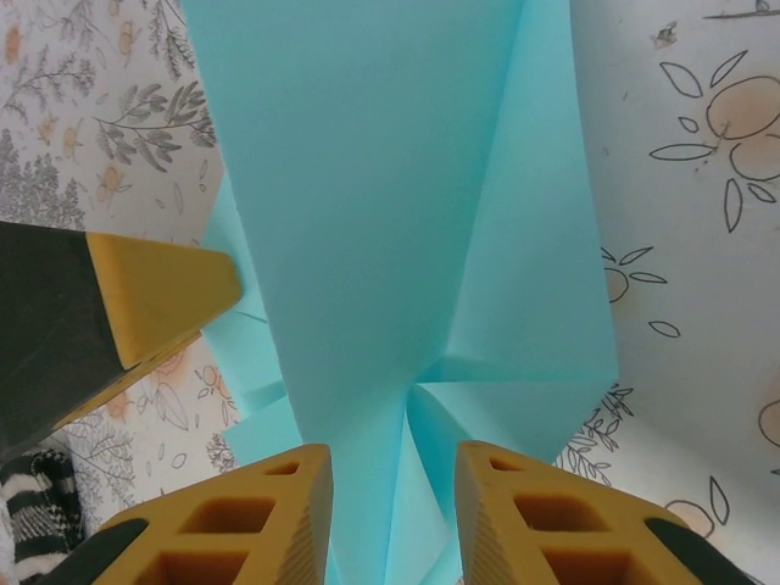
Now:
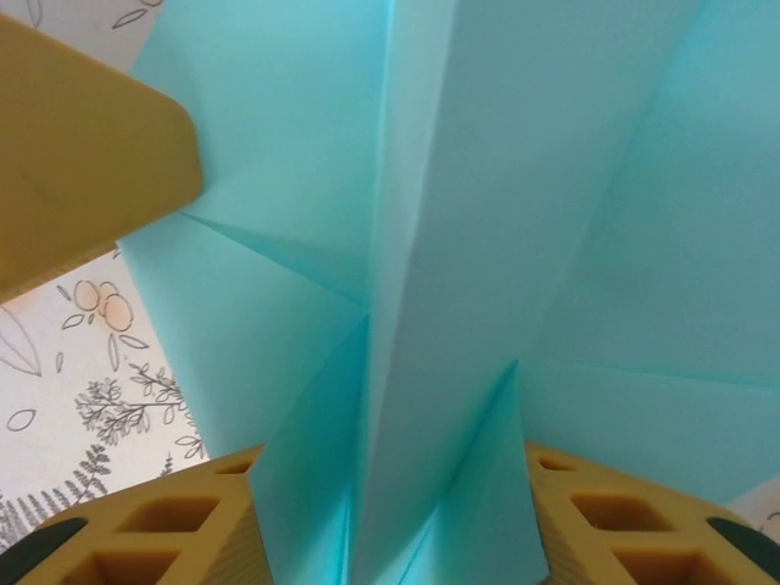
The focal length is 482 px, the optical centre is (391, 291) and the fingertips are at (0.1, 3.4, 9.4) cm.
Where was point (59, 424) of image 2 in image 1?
[198, 463]
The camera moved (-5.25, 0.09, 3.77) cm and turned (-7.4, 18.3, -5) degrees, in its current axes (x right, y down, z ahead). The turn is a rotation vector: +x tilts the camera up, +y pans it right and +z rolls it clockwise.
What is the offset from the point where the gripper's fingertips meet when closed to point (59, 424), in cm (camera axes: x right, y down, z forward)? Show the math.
Match in image 1: (198, 463)
Lens distortion: small
With the camera's turn undone = (198, 463) rotated by (7.4, -18.3, 5) degrees = (-17, 396)
Shift in x = -17 − 59 = -76 px
Pixels from centre = -17 − 391 = -408 px
Depth = (focal length × move right − pixels from centre × move ahead) / shift = (482 × (-5.25) − (-408) × 3.77) / (-76) = (-2530.5 − (-1538.16)) / (-76) = -992.34 / (-76) = 13.1 cm
Right of the camera = (x − centre x) × depth / focal length = (59 − 391) × 13.1 / 482 = -9.0 cm
Down from the camera = (y − centre y) × depth / focal length = (424 − 291) × 13.1 / 482 = 3.6 cm
From the fingertips = (right, down, depth) − fingertips = (-9.0, 3.6, 13.1) − (0.1, 3.4, 9.4) = (-9.1, 0.2, 3.7) cm
Is that point where the fingertips would close? no
